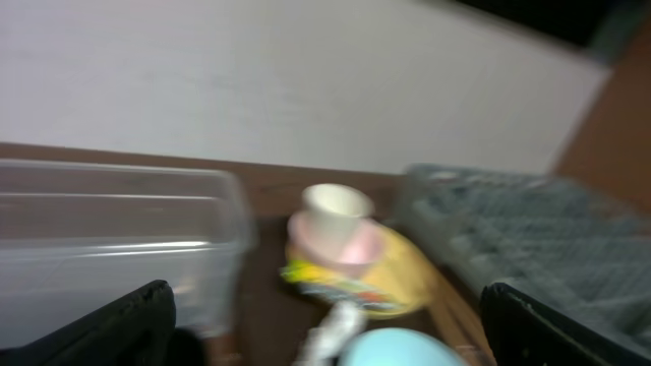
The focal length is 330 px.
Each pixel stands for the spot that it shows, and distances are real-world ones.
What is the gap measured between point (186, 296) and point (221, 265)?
0.045 meters

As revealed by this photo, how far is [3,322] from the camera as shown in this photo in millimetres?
245

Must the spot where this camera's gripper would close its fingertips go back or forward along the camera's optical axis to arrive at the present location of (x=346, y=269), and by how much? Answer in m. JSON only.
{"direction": "forward", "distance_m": 0.291}

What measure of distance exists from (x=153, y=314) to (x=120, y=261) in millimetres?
277

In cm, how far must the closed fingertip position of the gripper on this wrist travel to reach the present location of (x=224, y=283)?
22.4

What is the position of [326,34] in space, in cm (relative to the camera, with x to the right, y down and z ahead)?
(-0.5, -26.3, 57.8)

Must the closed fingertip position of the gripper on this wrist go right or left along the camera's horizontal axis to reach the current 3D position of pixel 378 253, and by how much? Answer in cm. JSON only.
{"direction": "right", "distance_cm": 6.2}

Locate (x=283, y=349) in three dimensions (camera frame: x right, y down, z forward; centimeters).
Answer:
(-4.3, 15.7, 31.1)

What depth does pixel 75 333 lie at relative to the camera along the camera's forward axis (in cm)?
6.4

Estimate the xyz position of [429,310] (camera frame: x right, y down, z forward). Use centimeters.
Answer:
(12.5, 15.7, 40.6)

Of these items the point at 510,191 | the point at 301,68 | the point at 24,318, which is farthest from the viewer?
the point at 510,191

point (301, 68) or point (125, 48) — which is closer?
point (125, 48)

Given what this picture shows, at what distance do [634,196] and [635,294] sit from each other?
44.3 centimetres

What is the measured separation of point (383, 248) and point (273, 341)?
0.223 metres

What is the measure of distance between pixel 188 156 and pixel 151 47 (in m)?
0.186

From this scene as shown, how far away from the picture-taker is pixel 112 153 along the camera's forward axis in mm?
545

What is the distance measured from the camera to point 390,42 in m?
0.630

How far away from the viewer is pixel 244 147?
2.050 feet

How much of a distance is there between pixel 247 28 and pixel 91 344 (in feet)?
1.802

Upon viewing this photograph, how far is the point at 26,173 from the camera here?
294mm

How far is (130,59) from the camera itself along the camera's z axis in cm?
49.0

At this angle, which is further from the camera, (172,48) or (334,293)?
(172,48)

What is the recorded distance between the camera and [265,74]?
22.59 inches

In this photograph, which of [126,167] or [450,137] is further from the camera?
[450,137]

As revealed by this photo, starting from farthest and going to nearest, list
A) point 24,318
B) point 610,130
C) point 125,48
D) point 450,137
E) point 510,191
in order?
point 610,130
point 450,137
point 510,191
point 125,48
point 24,318

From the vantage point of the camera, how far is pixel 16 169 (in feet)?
0.945

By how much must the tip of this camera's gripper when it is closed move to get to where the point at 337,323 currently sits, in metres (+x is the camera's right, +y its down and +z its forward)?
(0.009, 0.099, 0.218)
